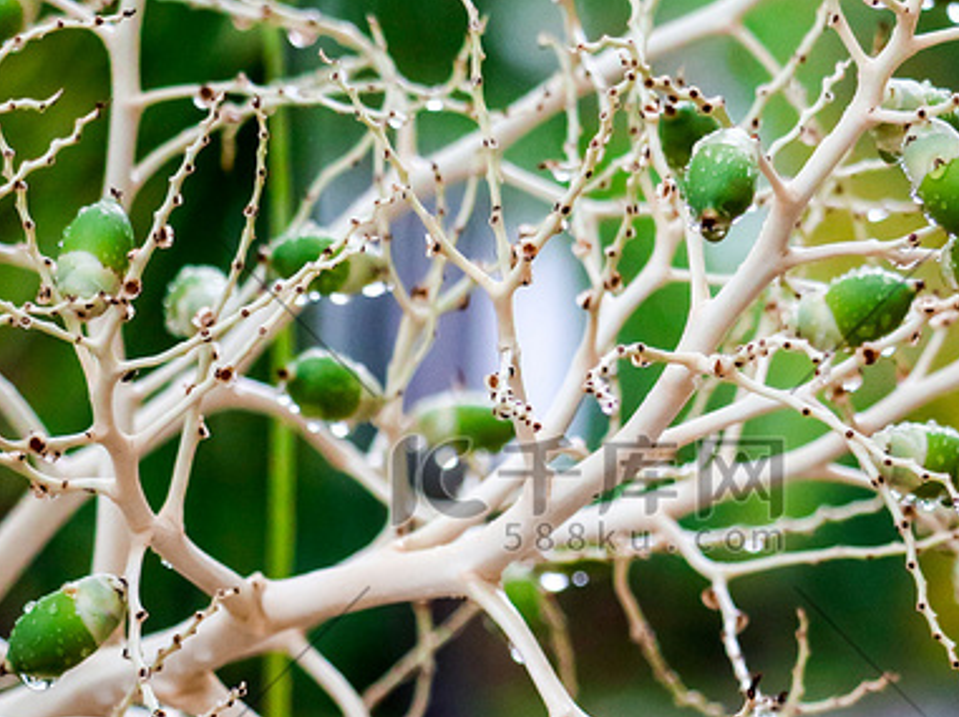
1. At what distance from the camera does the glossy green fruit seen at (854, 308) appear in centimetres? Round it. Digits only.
40
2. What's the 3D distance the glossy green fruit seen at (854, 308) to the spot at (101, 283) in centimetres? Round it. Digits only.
12
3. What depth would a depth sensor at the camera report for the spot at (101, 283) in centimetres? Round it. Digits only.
39
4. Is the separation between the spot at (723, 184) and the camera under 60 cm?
yes
